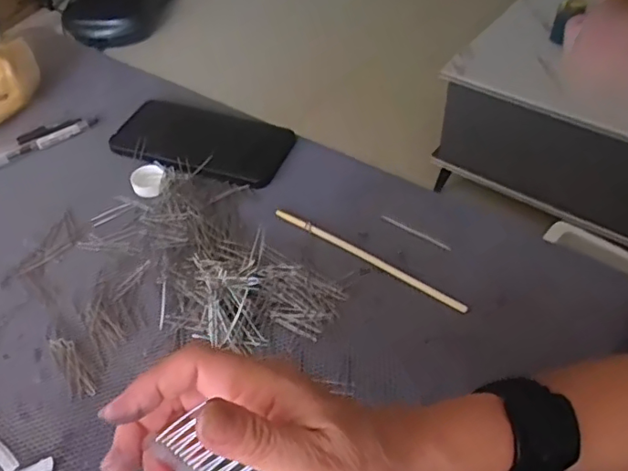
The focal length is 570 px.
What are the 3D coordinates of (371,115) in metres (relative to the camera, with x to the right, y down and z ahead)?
(0.223, -0.468, 2.215)

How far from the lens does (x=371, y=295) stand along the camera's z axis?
1.354 ft

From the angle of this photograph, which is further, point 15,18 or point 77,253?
point 15,18

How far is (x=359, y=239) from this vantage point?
0.450m

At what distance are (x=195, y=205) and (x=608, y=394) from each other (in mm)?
326

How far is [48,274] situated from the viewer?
17.25 inches

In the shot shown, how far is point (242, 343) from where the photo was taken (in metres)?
0.389

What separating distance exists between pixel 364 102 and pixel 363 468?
2.084 m

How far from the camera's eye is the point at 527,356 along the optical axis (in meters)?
0.386

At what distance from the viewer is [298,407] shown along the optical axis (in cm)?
23.1

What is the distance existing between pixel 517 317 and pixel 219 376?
25.0 cm

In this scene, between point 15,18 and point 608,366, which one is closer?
point 608,366

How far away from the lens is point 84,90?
23.77 inches

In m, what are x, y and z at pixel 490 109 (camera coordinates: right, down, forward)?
(0.386, -0.277, 1.241)

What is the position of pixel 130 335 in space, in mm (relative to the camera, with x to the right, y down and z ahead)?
(-130, 70, 400)

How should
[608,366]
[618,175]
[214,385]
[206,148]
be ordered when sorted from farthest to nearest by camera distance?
[618,175] → [206,148] → [608,366] → [214,385]

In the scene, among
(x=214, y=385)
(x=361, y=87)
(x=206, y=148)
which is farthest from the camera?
(x=361, y=87)

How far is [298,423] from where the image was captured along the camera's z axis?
229mm

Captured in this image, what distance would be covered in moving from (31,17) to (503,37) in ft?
6.356

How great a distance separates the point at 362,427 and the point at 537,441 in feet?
0.305

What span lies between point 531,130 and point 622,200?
0.233 m

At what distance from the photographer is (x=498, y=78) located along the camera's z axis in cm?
119.1

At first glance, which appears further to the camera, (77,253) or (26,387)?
(77,253)
